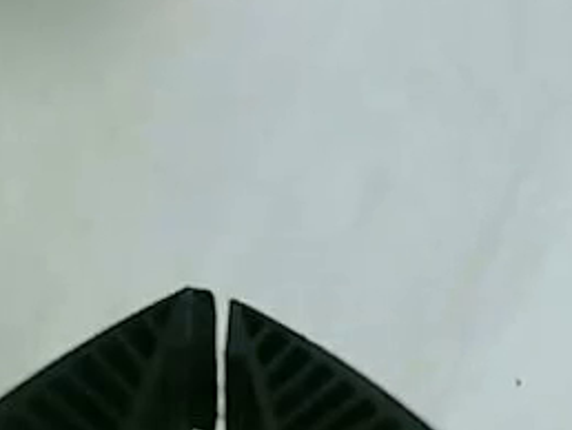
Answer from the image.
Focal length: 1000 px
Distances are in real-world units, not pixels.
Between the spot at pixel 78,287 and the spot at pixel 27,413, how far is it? around 8.5 cm
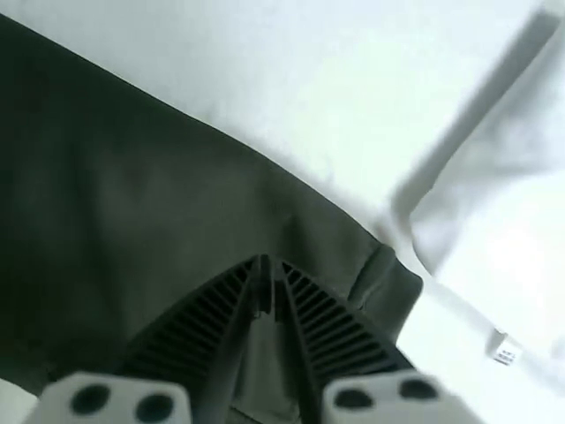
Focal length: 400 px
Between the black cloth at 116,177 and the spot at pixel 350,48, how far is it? around 12.7 cm
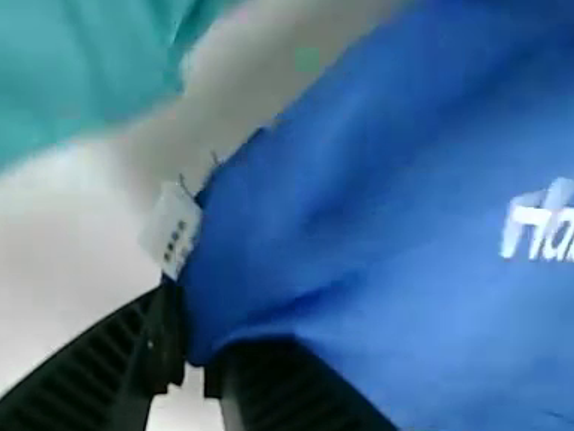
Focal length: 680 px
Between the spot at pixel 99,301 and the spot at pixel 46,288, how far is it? around 1.8 cm
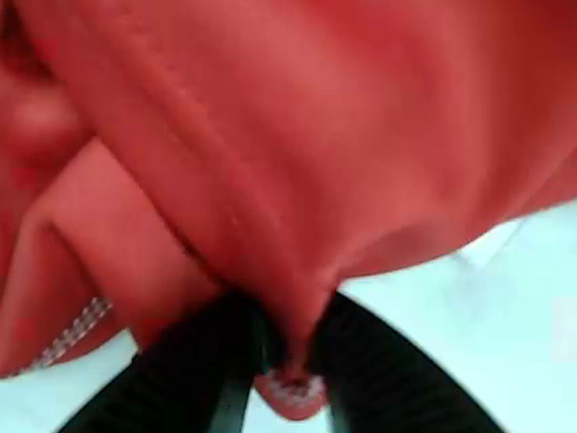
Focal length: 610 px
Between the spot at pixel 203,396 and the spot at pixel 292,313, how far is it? around 3.0 cm
